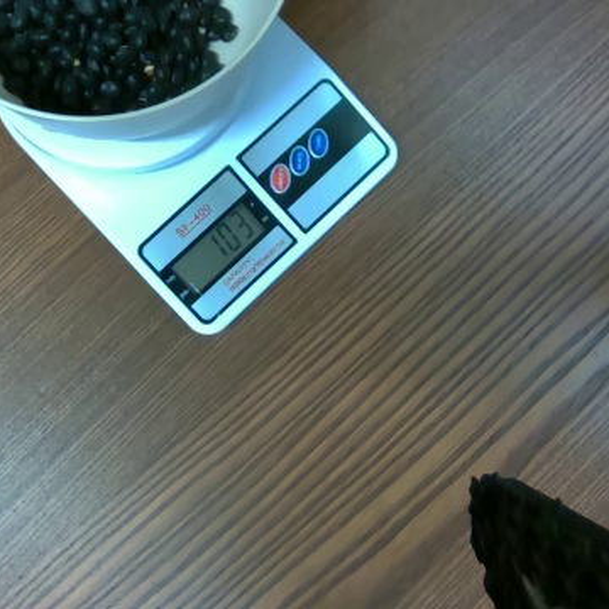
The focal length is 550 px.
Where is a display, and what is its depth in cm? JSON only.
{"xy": [232, 235], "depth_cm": 29.4}
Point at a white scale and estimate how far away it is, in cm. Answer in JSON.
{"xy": [247, 185], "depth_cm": 29.4}
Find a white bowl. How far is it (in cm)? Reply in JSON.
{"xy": [180, 110], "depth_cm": 22.7}
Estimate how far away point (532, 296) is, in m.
0.315
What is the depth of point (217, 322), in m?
0.293
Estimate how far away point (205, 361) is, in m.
0.308
